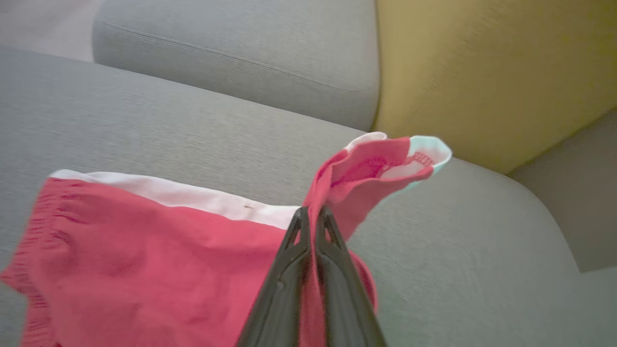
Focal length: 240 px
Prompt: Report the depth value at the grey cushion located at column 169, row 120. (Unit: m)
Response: Looks like 0.274 m.

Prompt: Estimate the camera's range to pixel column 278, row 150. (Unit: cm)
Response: It's about 27.6 cm away.

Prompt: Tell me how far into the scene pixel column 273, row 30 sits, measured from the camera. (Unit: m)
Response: 0.448 m, roughly.

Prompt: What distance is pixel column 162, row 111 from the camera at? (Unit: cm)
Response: The depth is 28.2 cm.

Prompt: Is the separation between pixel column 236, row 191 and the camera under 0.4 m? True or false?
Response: True.

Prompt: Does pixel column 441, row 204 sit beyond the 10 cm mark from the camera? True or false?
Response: True.

